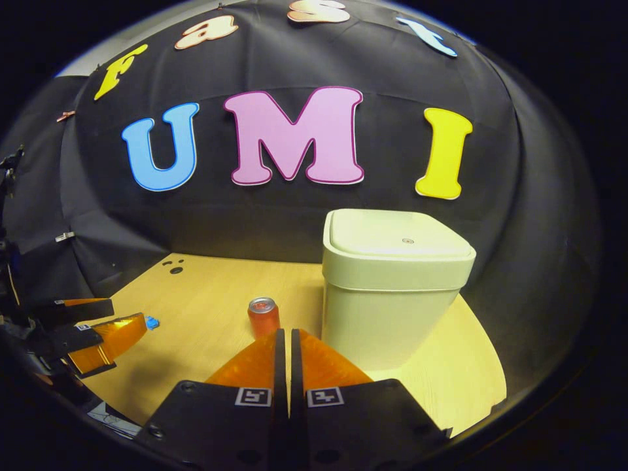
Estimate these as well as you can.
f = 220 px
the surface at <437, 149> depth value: 49.7 cm
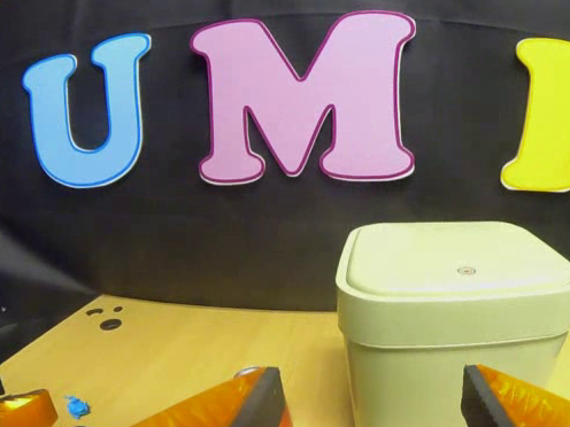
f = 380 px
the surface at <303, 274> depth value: 75.2 cm
